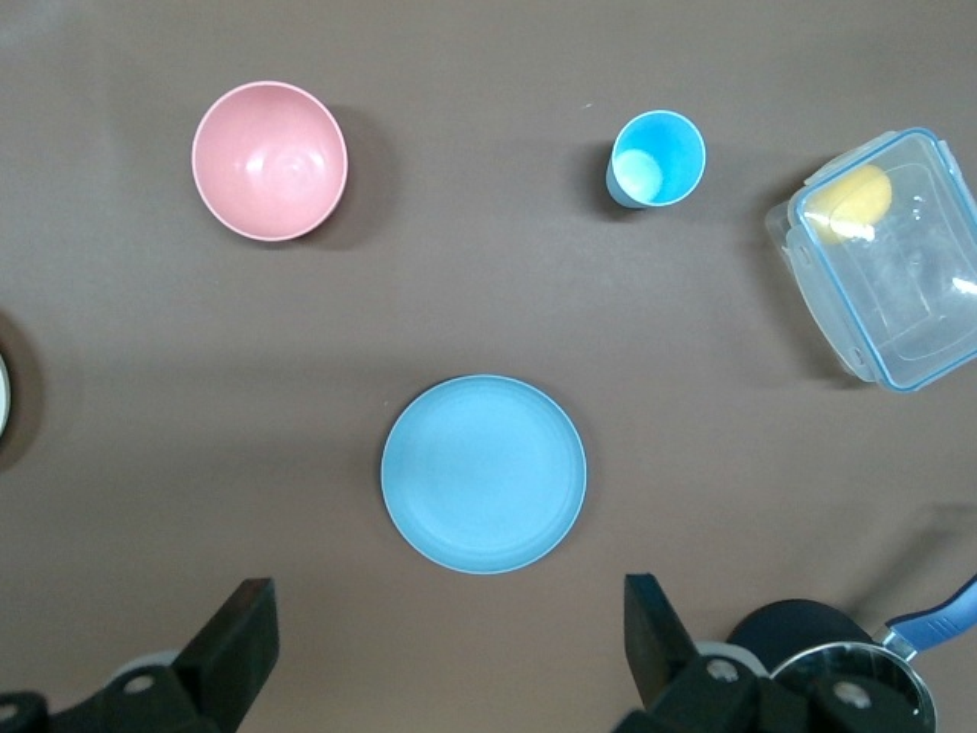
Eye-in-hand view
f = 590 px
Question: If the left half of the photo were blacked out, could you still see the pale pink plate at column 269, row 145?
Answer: no

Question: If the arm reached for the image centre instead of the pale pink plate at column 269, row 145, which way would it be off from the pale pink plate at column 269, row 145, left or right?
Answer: right

